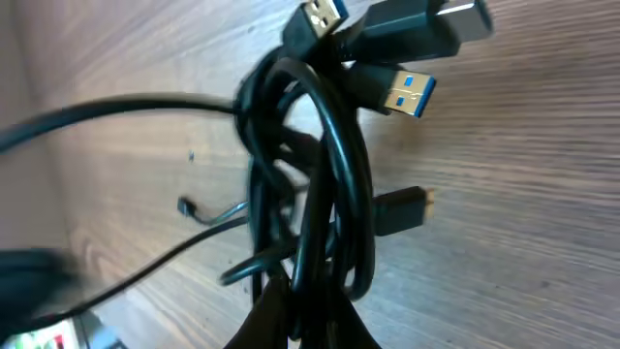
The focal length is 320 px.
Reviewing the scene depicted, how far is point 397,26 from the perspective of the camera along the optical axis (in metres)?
0.089

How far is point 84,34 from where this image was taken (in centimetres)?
43.4

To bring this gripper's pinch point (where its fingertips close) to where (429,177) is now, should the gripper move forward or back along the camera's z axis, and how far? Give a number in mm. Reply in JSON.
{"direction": "forward", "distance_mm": 75}

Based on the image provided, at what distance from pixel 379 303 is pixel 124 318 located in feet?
1.946

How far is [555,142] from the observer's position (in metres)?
0.132

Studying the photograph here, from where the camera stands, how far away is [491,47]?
5.51 inches

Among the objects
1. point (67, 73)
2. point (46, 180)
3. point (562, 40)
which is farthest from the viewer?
point (46, 180)

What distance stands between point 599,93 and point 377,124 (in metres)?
0.095

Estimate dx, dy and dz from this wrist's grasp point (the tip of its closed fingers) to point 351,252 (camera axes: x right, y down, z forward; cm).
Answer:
(1.4, -1.1, 0.1)

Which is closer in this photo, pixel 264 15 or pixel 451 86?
pixel 451 86

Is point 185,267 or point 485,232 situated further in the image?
point 185,267

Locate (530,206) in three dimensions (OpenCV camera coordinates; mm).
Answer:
(103, 15, 143)

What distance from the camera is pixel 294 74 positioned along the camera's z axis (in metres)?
0.100

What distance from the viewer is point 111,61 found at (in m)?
0.397

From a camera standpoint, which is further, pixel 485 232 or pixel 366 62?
pixel 485 232

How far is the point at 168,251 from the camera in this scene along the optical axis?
40.6cm

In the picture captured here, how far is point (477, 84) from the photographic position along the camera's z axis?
14.6cm

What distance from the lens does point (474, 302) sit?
168 millimetres

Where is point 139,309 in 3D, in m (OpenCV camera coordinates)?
(-0.288, 0.233, 0.534)

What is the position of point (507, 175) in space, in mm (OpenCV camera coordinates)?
(94, 1, 146)

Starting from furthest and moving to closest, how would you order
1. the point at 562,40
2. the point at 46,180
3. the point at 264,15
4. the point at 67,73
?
the point at 46,180
the point at 67,73
the point at 264,15
the point at 562,40

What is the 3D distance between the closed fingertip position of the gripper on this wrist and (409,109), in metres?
0.064

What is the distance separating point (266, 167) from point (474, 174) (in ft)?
0.335

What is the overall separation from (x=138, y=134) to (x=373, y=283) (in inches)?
13.25

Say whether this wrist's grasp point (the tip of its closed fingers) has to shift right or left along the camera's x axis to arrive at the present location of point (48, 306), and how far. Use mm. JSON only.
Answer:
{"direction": "left", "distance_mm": 97}

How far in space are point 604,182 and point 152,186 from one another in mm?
413

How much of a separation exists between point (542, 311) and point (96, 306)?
0.881 m
